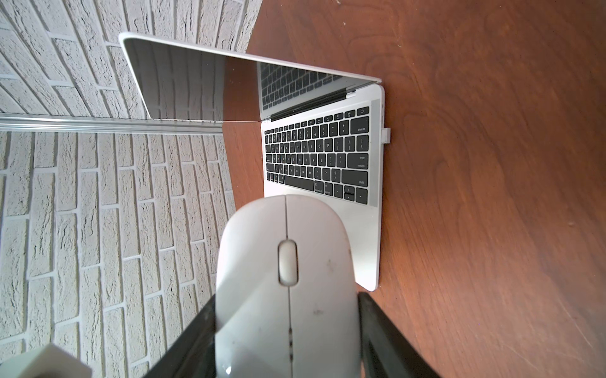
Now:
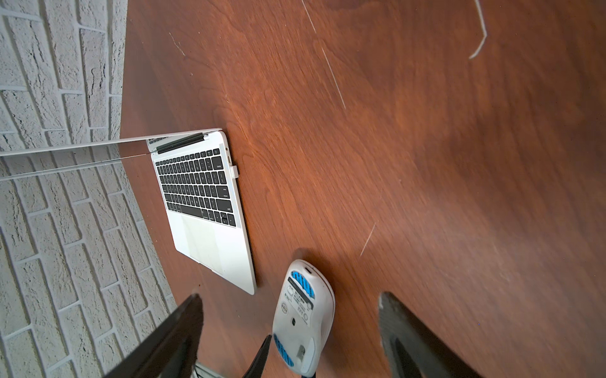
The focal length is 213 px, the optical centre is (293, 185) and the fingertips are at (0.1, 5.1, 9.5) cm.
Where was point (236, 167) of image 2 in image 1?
[389, 130]
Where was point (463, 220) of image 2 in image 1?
out of view
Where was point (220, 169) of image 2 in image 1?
[362, 133]
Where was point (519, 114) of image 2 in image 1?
out of view
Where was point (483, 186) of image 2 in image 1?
out of view
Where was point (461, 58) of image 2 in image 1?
out of view
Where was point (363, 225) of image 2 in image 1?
out of view
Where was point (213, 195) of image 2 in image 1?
[339, 165]
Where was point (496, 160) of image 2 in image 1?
out of view
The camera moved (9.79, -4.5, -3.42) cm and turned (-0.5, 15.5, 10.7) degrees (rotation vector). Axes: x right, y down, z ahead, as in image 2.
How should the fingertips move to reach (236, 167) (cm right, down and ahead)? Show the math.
In image 1: (389, 130)
Lens distortion: small
With the camera's turn undone = (389, 130) rotated by (0.5, -15.5, -10.7) degrees = (315, 121)
Shift in x = 315 - 236 = 79 px
Pixels from centre = 315 - 293 = 22 px
Depth = (focal length × move right - pixels from centre × move ahead) / shift = (213 × 9.79 - 22 × (-3.42)) / 79 = (2085.27 - (-75.24)) / 79 = 2160.51 / 79 = 27.3 cm
Right of the camera = (x - centre x) × depth / focal length = (236 - 293) × 27.3 / 213 = -7.3 cm
Down from the camera = (y - centre y) × depth / focal length = (167 - 185) × 27.3 / 213 = -2.3 cm
Offset = (right, down, depth) - fingertips = (-7.3, -2.3, 27.3) - (0.1, 5.1, 9.5) = (-7.4, -7.4, 17.8) cm
If I closed now, would that point be between the fingertips? no
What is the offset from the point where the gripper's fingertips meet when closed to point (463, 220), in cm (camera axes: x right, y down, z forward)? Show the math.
In image 1: out of view, so can't triangulate
Depth ≈ 12.6 cm
Right of the camera = (x - centre x) × depth / focal length = (463 - 293) × 12.6 / 213 = 10.1 cm
Down from the camera = (y - centre y) × depth / focal length = (220 - 185) × 12.6 / 213 = 2.1 cm
Offset = (right, down, depth) - fingertips = (10.1, 2.1, 12.6) - (0.1, 5.1, 9.5) = (10.0, -3.0, 3.1) cm
If I closed now, would that point be between the fingertips? no
